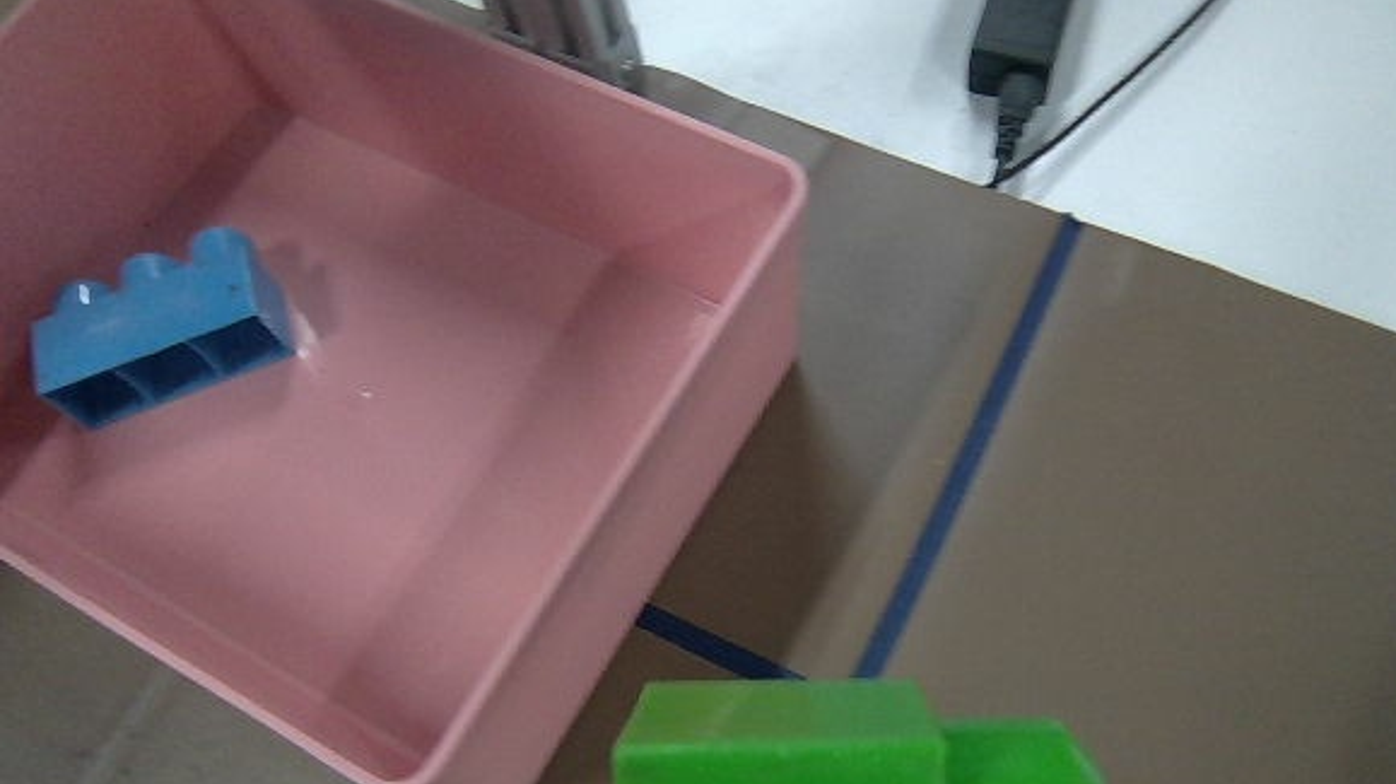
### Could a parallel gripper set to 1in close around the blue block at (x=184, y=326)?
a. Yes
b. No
b. No

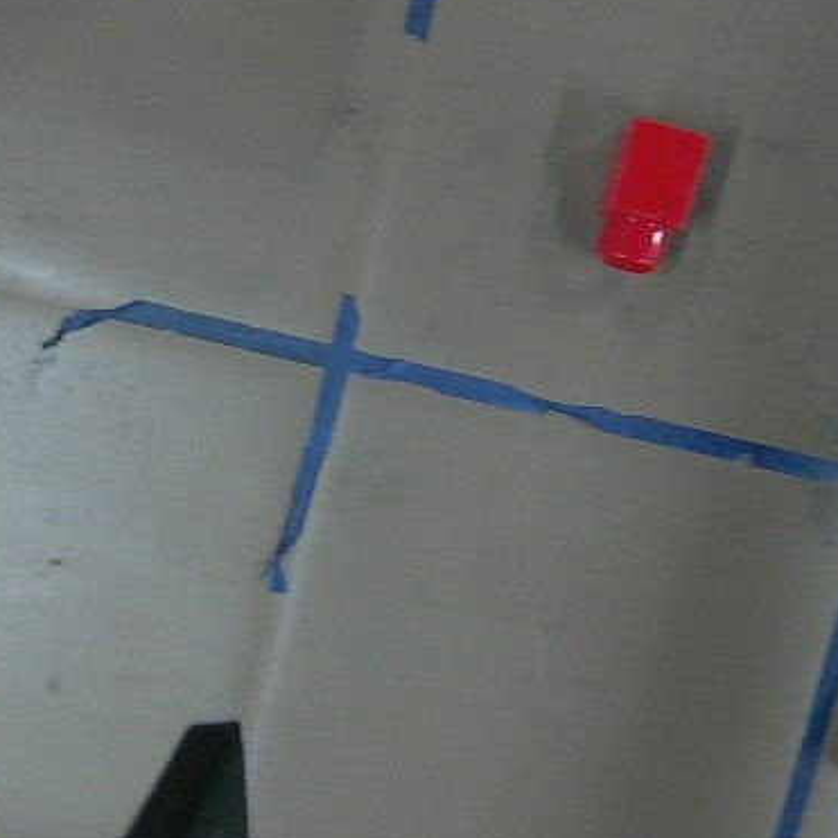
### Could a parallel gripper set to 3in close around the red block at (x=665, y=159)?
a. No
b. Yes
b. Yes

